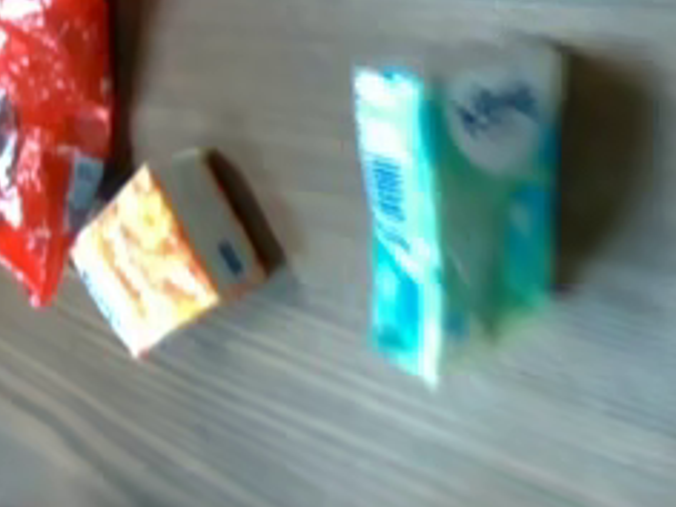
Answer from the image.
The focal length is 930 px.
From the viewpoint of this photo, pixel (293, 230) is 321 mm away.
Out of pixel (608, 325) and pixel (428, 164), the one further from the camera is pixel (608, 325).
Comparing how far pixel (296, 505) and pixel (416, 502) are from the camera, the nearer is pixel (416, 502).
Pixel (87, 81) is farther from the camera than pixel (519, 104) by 135 mm.
